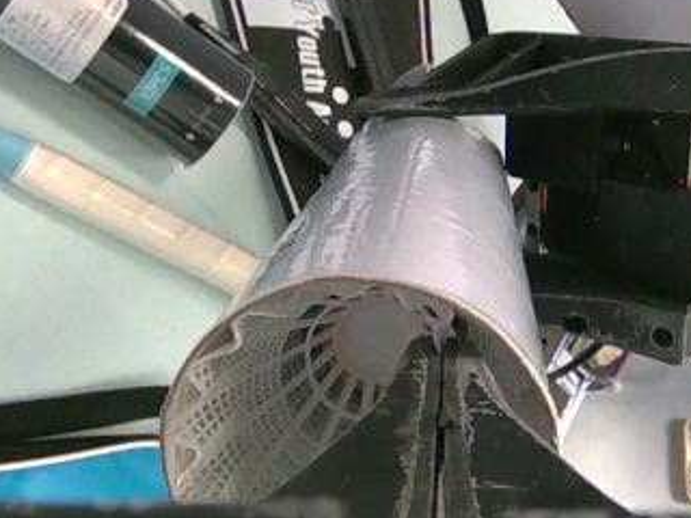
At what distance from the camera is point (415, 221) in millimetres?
181

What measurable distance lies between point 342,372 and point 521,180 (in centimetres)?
21.5

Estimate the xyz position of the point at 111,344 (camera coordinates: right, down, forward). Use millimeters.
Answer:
(-123, 45, 467)

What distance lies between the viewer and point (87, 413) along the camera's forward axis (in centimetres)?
44.8

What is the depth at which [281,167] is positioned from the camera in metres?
0.542

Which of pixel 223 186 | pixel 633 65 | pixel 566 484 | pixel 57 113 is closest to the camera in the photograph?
pixel 566 484

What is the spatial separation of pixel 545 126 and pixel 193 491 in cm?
22.2

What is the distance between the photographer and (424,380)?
0.381ft

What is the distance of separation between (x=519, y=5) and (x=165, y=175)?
1.281 feet

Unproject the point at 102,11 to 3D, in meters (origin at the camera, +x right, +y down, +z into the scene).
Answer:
(-0.120, -0.123, 0.436)

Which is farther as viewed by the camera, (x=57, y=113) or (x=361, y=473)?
(x=57, y=113)

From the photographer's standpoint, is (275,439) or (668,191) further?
(668,191)

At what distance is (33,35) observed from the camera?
433mm

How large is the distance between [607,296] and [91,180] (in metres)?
0.283

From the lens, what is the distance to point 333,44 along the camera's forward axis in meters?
0.591

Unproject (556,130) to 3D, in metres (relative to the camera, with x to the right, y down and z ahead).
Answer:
(0.084, -0.051, 0.328)

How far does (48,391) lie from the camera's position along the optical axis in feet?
1.458

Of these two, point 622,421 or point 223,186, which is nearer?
point 223,186

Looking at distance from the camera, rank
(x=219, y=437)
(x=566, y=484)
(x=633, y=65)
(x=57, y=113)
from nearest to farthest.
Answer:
(x=566, y=484)
(x=219, y=437)
(x=633, y=65)
(x=57, y=113)

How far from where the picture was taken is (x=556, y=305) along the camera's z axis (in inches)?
12.24

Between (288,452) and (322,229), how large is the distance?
4.7cm

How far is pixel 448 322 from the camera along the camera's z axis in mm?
157

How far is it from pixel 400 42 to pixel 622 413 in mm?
353
